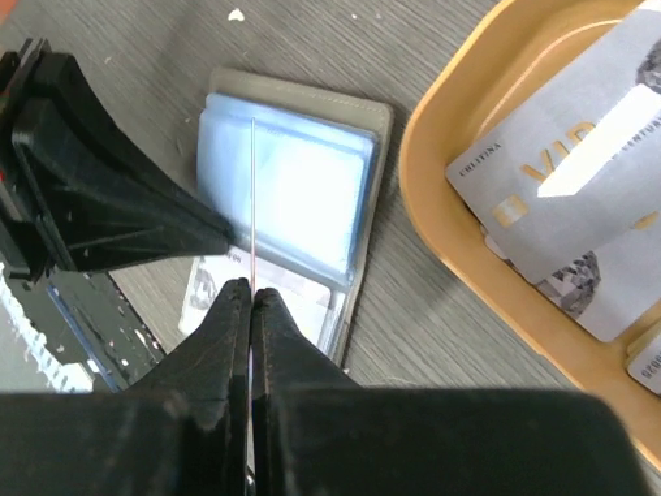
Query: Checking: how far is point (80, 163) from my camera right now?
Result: Around 22.7 cm.
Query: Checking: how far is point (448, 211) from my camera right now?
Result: Around 21.5 cm.
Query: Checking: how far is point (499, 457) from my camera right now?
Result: Around 3.4 cm.
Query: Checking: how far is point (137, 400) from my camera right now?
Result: Around 3.3 cm.
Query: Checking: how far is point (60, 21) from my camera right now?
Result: Around 35.0 cm.
